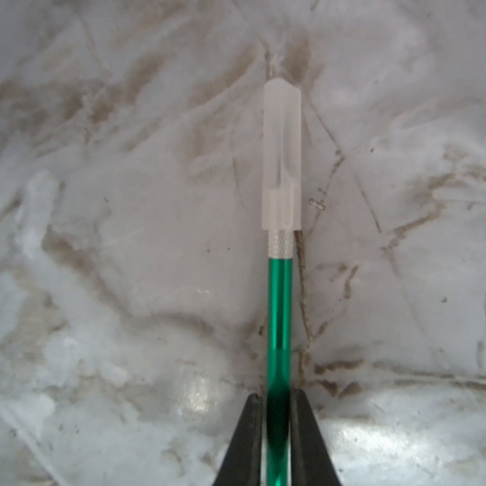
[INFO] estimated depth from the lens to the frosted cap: 3 inches
